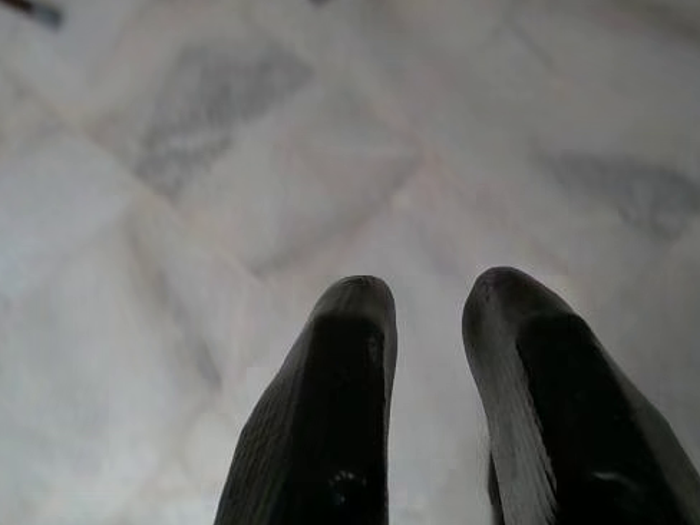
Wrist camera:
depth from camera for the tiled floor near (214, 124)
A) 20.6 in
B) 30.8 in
B) 30.8 in
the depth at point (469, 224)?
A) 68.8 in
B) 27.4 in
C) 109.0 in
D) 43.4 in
B) 27.4 in
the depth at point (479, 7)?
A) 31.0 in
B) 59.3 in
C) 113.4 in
A) 31.0 in
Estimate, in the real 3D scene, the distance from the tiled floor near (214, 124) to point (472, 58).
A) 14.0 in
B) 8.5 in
A) 14.0 in
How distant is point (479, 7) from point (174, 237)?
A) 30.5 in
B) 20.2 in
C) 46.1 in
B) 20.2 in
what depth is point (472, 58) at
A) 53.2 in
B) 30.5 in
B) 30.5 in
